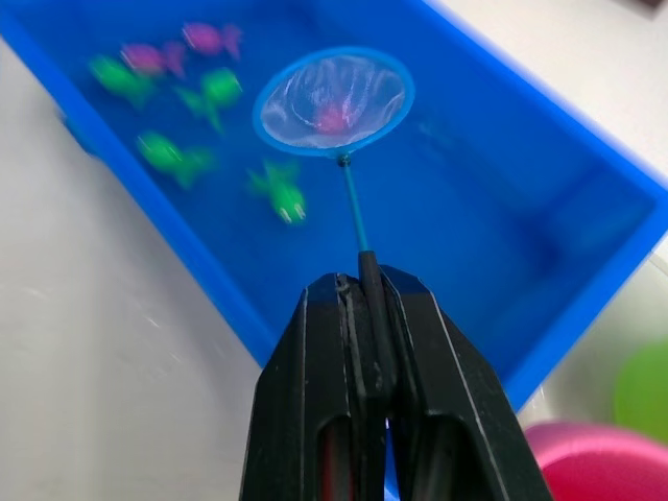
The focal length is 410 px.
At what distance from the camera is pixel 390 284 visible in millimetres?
79

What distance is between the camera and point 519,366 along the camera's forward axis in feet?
0.482

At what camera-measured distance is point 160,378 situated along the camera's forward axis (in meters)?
0.208

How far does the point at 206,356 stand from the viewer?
0.699 ft

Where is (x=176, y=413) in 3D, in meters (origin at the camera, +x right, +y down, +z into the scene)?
(-0.079, 0.083, 0.202)

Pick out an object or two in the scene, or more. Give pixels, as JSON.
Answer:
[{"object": "net", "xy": [331, 101]}]

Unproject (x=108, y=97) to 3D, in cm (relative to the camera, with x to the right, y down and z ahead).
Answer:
(-13.9, -9.2, 24.8)

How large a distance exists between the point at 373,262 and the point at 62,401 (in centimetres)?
19.6

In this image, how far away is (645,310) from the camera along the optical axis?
0.223m

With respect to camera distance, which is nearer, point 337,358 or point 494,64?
point 337,358

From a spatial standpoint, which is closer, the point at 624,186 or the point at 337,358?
the point at 337,358

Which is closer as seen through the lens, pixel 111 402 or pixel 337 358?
pixel 337 358

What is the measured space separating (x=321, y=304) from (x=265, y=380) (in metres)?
0.017

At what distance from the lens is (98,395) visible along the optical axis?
203 mm

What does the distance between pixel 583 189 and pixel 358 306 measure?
18.4 cm

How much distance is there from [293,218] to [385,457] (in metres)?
0.168

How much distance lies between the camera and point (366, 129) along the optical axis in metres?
0.186

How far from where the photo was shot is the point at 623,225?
194 millimetres
